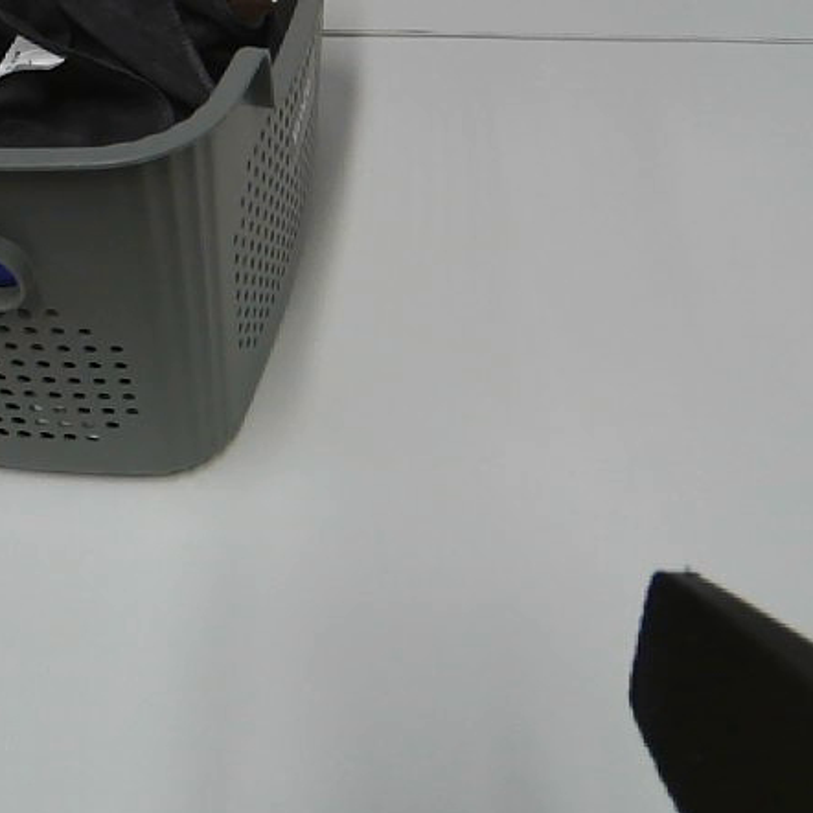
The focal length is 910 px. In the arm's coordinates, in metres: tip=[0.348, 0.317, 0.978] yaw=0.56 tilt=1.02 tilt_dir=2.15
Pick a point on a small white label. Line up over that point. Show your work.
Small white label: pixel (24, 56)
Going straight down, the gripper lands: below the image
Gap right in the image ~ -0.129 m
Gap up in the image ~ 0.363 m
Image right, in the arm's axes = (cos(yaw), sin(yaw)) = (cos(0.56), sin(0.56)) = (0.847, 0.531)
Image up, in the arm's axes = (-sin(yaw), cos(yaw)) = (-0.531, 0.847)
Move = gap right * image right + gap up * image up = -0.129 * (0.847, 0.531) + 0.363 * (-0.531, 0.847) = (-0.302, 0.239) m
Goal = tip + move = (0.348, 0.317) + (-0.302, 0.239) = (0.046, 0.556) m
Length of the move = sqrt((-0.302)**2 + 0.239**2) = 0.385 m
Lined up already (within 0.02 m)? 0.385 >= 0.02, so no
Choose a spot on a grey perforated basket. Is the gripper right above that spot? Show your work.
Grey perforated basket: pixel (67, 352)
Going straight down, the gripper lands: below the image
Gap right in the image ~ -0.085 m
Gap up in the image ~ 0.182 m
Image right, in the arm's axes = (cos(yaw), sin(yaw)) = (cos(0.56), sin(0.56)) = (0.847, 0.531)
Image up, in the arm's axes = (-sin(yaw), cos(yaw)) = (-0.531, 0.847)
Move = gap right * image right + gap up * image up = -0.085 * (0.847, 0.531) + 0.182 * (-0.531, 0.847) = (-0.169, 0.109) m
Goal = tip + move = (0.348, 0.317) + (-0.169, 0.109) = (0.179, 0.426) m
Length of the move = sqrt((-0.169)**2 + 0.109**2) = 0.201 m
Lined up (within 0.02 m)? 0.201 >= 0.02, so no
